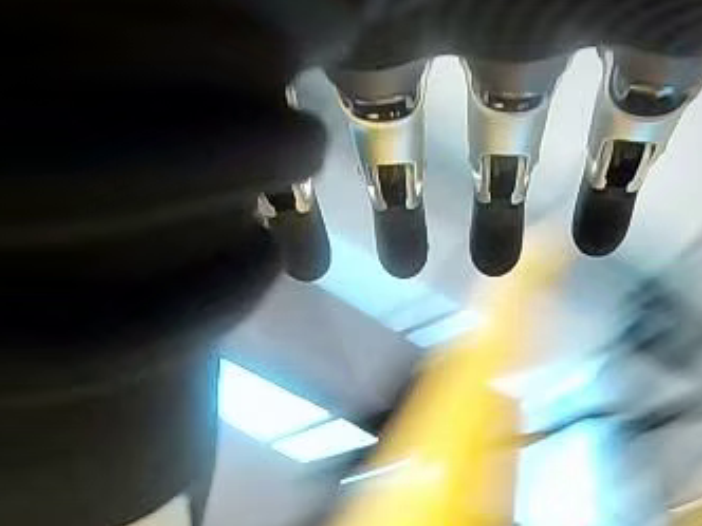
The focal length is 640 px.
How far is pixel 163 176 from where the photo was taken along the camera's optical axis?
2.37 inches

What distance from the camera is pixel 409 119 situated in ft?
0.421

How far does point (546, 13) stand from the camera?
2.77 inches

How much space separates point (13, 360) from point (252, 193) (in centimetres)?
2.6

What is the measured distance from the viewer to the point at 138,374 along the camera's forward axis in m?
0.068

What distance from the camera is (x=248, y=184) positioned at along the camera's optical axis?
0.217ft

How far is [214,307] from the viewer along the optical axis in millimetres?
70

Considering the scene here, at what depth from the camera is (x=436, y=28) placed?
7.9 centimetres

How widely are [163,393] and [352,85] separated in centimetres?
6.6

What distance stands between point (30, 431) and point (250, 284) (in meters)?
0.026

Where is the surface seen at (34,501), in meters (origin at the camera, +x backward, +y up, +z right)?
(-0.073, -0.026, -0.034)

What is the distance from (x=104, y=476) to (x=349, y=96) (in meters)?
0.077

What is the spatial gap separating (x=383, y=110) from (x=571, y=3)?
5.8 cm

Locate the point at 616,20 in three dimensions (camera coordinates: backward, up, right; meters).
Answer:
(-0.069, 0.026, 0.028)

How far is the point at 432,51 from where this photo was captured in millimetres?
88

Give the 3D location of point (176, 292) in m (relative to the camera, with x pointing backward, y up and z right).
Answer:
(-0.067, -0.003, -0.017)

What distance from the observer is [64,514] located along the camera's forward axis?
7.4cm
